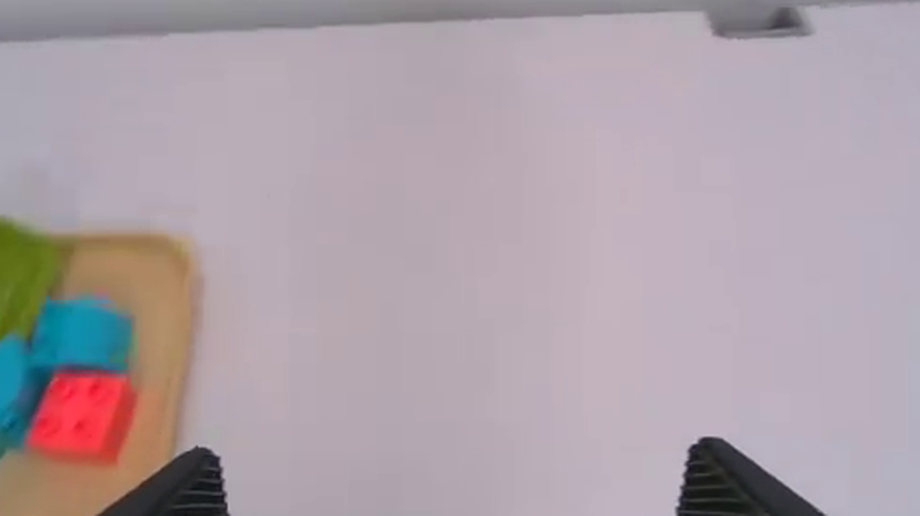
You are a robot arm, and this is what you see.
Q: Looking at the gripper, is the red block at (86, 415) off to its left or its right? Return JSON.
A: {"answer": "left"}
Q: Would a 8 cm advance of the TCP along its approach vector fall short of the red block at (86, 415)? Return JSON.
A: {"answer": true}
